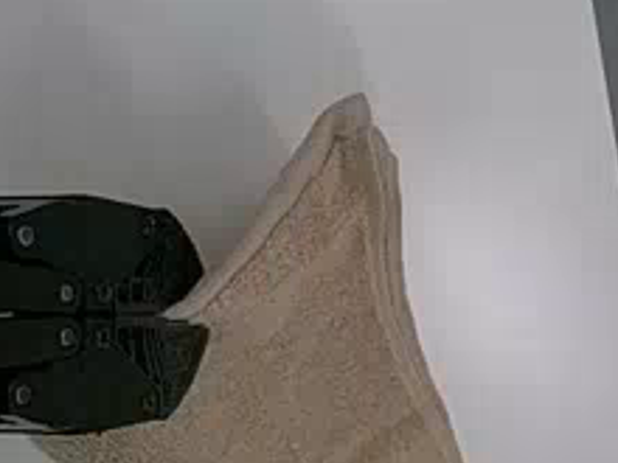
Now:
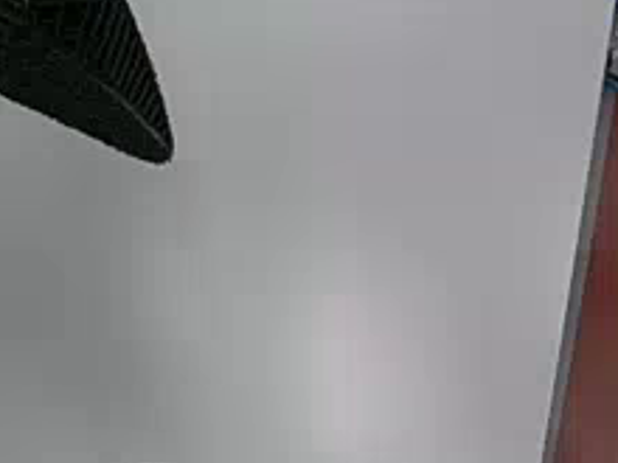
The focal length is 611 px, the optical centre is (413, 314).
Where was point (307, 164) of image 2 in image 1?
[68, 88]
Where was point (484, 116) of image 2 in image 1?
out of view
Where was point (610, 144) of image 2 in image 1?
out of view
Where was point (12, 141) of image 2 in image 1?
out of view
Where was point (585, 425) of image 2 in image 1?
out of view
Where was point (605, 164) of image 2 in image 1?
out of view
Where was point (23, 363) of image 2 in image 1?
out of view
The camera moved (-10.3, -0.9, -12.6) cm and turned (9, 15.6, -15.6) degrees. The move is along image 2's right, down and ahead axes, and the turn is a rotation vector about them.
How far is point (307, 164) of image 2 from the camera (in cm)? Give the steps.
Match in image 1: (68, 88)
Lens distortion: small
With the camera's turn undone = (68, 88) rotated by (-9, -15.6, 15.6) degrees = (-84, 40)
Shift in x = -84 - 307 = -391 px
Pixels from centre = -84 - 413 = -497 px
Depth = (focal length × move right - pixels from centre × move ahead) / shift = (611 × (-10.3) - (-497) × (-12.6)) / (-391) = (-6293.3 - 6262.2) / (-391) = -12555.5 / (-391) = 32.1 cm
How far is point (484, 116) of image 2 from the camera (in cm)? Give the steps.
Match in image 1: out of view, so can't triangulate
Estimated depth ≈ 40.2 cm
